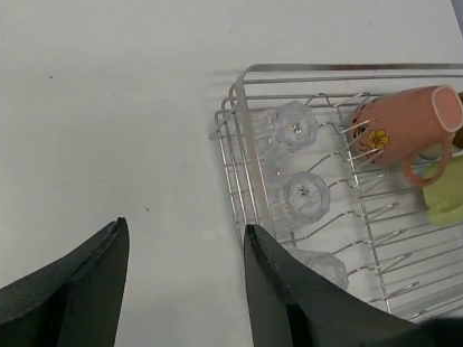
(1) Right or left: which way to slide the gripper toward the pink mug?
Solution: Right, that's it.
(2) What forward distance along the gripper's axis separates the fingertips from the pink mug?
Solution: The pink mug: 26.8 cm.
